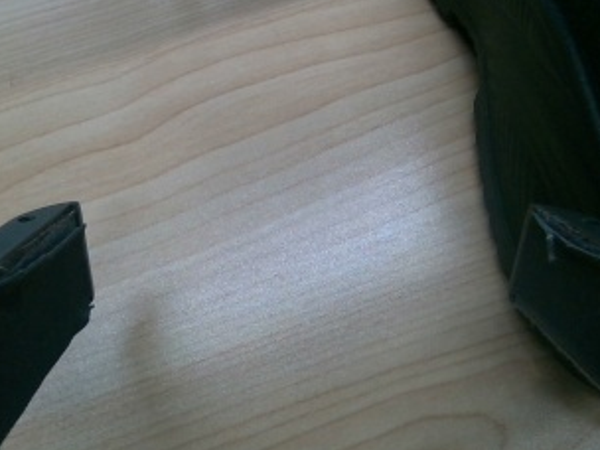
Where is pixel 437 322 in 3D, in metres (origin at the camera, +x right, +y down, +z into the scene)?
(0.034, 0.025, 0.110)

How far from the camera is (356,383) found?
103 millimetres

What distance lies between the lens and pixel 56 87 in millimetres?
135

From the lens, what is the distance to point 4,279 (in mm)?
61

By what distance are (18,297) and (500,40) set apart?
0.123 metres

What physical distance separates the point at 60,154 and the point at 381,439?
0.118 m

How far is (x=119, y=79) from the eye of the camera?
0.452 feet

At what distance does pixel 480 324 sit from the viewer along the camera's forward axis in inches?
4.35

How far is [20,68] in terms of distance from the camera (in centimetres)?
13.8

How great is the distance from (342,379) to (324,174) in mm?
57

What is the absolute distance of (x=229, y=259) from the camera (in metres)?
0.114

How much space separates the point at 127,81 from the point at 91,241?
0.057 m

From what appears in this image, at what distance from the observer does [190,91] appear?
13.7cm

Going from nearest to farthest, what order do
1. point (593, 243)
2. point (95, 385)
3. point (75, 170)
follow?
point (593, 243), point (95, 385), point (75, 170)

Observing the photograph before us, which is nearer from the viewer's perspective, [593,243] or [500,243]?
[593,243]

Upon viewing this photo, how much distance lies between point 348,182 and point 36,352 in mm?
88

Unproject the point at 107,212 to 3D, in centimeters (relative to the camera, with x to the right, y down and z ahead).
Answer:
(-5.5, -0.4, 11.8)

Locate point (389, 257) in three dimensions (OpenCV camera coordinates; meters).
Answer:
(0.024, 0.009, 0.117)

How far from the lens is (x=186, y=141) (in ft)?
0.423

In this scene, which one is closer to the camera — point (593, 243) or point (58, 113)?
point (593, 243)

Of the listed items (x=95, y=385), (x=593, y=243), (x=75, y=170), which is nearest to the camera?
(x=593, y=243)

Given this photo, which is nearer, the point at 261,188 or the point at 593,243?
the point at 593,243

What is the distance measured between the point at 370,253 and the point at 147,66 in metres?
0.096
